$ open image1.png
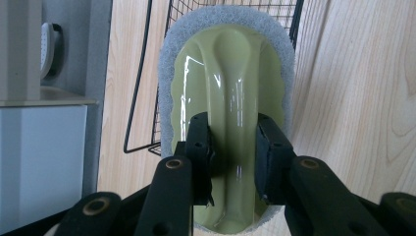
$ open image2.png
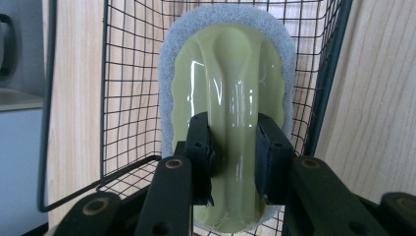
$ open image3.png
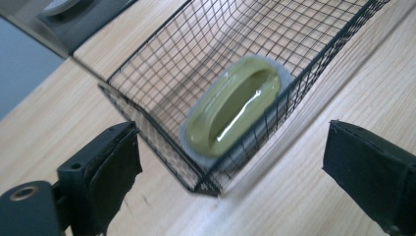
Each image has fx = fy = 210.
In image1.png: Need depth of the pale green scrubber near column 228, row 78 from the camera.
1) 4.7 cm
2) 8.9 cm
2)
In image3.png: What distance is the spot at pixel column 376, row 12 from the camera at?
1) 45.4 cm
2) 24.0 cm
2)
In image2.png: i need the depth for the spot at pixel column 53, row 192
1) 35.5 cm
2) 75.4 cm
1)
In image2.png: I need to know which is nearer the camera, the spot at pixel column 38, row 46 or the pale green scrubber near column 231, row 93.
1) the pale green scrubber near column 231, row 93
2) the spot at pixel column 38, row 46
1)
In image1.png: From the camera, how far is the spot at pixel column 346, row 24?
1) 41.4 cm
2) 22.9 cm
2)
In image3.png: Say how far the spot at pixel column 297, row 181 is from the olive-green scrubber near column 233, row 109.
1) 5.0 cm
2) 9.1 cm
2)
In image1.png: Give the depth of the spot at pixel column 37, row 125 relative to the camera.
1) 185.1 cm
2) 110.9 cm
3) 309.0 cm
2)
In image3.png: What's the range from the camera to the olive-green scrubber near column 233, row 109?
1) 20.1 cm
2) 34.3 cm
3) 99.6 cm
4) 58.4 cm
1)
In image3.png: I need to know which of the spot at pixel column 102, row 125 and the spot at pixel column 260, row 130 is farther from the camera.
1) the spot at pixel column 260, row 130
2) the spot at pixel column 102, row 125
2)
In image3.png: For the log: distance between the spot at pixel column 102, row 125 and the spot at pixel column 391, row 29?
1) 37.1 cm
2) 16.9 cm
1)
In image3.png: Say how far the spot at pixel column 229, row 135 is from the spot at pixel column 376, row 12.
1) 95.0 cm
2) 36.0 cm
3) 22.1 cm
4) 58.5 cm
3)
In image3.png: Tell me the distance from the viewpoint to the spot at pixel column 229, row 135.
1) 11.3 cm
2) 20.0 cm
2)
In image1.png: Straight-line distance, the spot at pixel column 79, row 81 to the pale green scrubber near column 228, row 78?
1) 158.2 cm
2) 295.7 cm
1)
